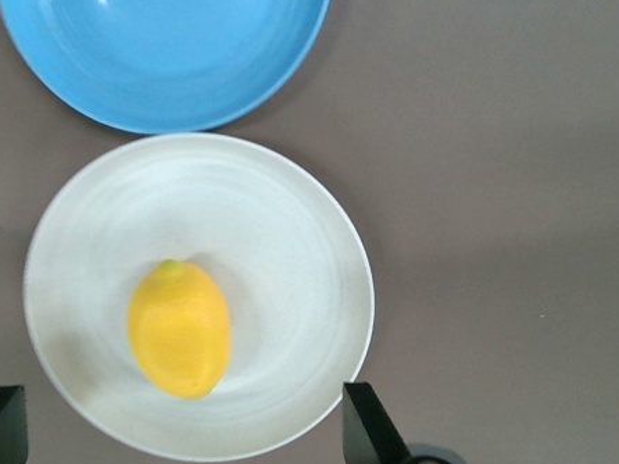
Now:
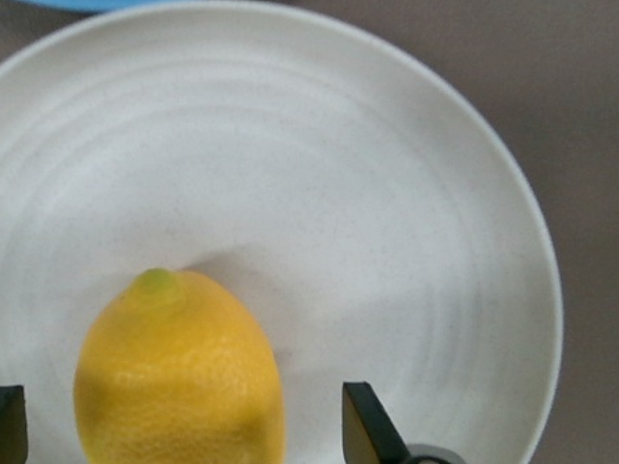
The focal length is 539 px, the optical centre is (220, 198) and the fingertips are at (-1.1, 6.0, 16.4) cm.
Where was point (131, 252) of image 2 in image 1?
[157, 249]
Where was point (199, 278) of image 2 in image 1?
[191, 265]
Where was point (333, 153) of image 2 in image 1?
[266, 204]
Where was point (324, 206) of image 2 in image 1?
[261, 232]
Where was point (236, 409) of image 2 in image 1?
[204, 326]
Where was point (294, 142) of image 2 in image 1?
[246, 198]
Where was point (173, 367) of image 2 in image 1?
[174, 305]
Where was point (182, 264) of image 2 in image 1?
[183, 258]
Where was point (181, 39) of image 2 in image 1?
[189, 147]
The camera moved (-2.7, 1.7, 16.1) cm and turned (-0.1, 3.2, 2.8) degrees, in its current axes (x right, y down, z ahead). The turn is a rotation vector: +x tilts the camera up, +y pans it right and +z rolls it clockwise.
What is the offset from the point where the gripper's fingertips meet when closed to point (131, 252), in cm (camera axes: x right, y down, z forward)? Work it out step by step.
Match in image 1: (157, 249)
Lens distortion: small
With the camera's turn undone = (157, 249) rotated by (0.1, -3.2, -2.8) degrees = (129, 252)
Shift in x = 129 - 131 = -2 px, too small to triangulate
Depth by eye ≈ 18.6 cm
Right of the camera = (x - centre x) · depth / focal length = (131 - 220) · 18.6 / 539 = -3.1 cm
Down from the camera = (y - centre y) · depth / focal length = (252 - 198) · 18.6 / 539 = 1.9 cm
Offset = (right, down, depth) - fingertips = (-3.1, 1.9, 18.6) - (-1.1, 6.0, 16.4) = (-2.0, -4.1, 2.2) cm
Between the fingers? no
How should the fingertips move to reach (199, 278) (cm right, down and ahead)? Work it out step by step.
Match in image 1: (191, 265)
Lens distortion: small
With the camera's turn undone = (191, 265) rotated by (0.1, -3.2, -2.8) degrees = (164, 266)
Shift in x = 164 - 199 = -35 px
Pixels from centre = 164 - 220 = -56 px
Depth = (focal length · move right - pixels from centre · move ahead) / shift = (539 · (-2.7) - (-56) · 16.1) / (-35) = (-1455.3 - (-901.6)) / (-35) = -553.7 / (-35) = 15.8 cm
Right of the camera = (x - centre x) · depth / focal length = (199 - 220) · 15.8 / 539 = -0.6 cm
Down from the camera = (y - centre y) · depth / focal length = (278 - 198) · 15.8 / 539 = 2.3 cm
Offset = (right, down, depth) - fingertips = (-0.6, 2.3, 15.8) - (-1.1, 6.0, 16.4) = (0.5, -3.7, -0.6) cm
Between the fingers? no
